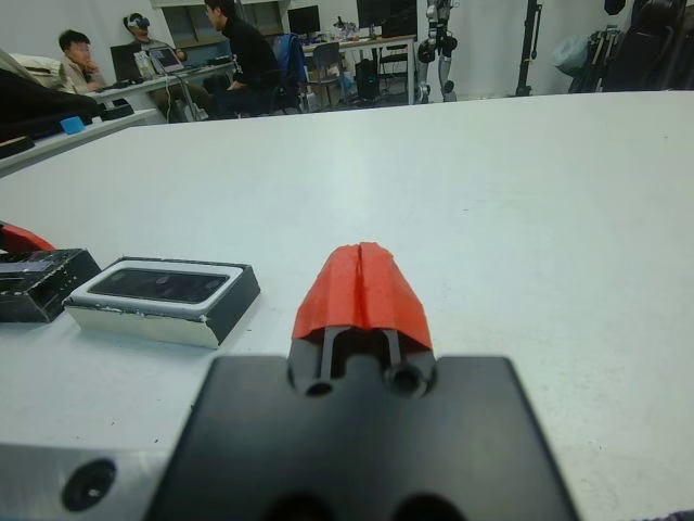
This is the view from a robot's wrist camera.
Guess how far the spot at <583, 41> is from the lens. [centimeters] about 215.6 cm
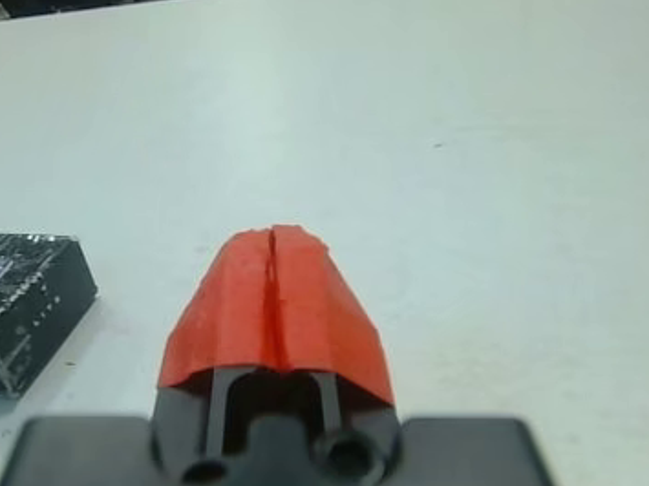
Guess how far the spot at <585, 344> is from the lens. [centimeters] about 15.9 cm
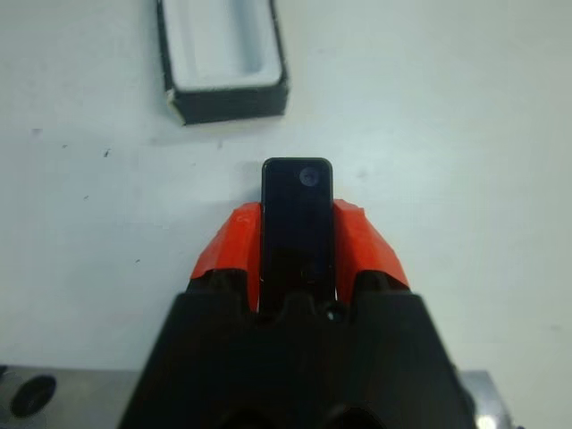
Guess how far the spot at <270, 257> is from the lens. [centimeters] about 10.5 cm
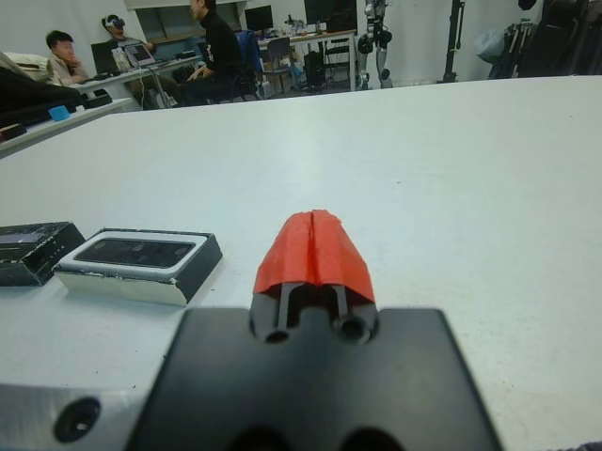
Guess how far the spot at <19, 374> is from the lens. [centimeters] about 15.2 cm
